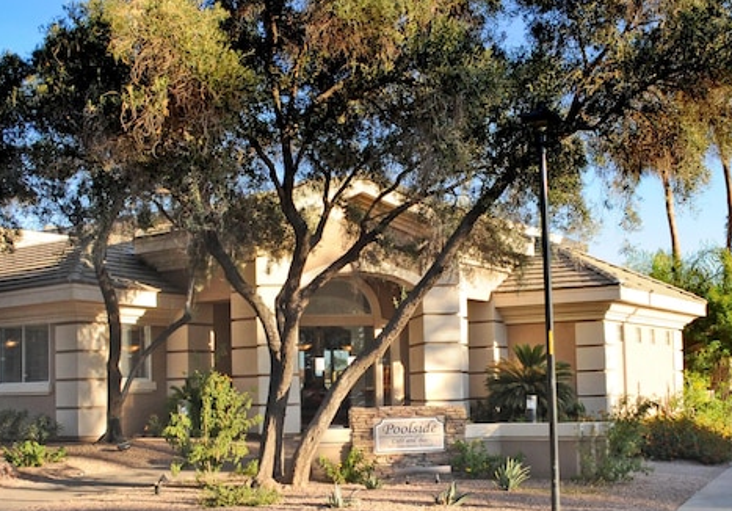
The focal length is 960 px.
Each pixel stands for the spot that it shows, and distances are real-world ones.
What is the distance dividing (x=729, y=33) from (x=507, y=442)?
7.37m

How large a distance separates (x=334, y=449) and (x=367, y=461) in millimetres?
642

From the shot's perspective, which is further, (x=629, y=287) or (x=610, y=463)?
(x=629, y=287)

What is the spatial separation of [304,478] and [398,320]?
9.73 ft

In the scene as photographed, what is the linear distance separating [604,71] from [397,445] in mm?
6879

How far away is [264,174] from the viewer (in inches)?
638

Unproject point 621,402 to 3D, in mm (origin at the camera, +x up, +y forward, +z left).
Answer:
(-3241, 21444, -5634)

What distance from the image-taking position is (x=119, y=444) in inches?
780

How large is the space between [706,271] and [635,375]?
8.10 meters

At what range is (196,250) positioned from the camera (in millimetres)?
19172

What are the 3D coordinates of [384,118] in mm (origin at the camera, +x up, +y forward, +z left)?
(2095, 14842, -283)

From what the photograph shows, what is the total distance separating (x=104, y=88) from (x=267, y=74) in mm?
2478

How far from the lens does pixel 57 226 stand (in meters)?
16.8

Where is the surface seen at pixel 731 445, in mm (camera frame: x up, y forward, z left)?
(-4119, 21051, -7877)

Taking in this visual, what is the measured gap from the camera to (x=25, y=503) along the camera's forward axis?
14679 millimetres

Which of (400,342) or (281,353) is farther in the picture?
(400,342)

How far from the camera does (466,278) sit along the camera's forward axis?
21.7m

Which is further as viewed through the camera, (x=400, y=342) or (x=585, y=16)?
(x=400, y=342)

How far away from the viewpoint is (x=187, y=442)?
48.7 ft

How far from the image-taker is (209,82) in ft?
43.5

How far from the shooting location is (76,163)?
1512 centimetres
